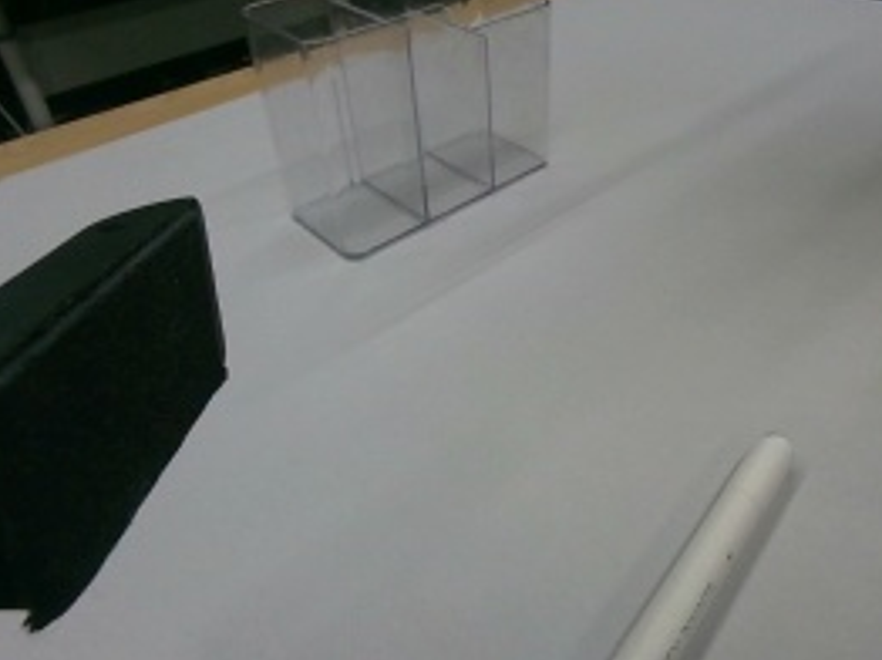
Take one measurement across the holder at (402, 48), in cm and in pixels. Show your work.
Actual size: about 13.0 cm
Edges: (278, 137), (545, 68)
Size in the image = sqrt((545 - 278)^2 + (137 - 68)^2) = 276 px
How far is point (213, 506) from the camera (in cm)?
23.0
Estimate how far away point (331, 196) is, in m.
0.325
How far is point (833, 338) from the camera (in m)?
0.278
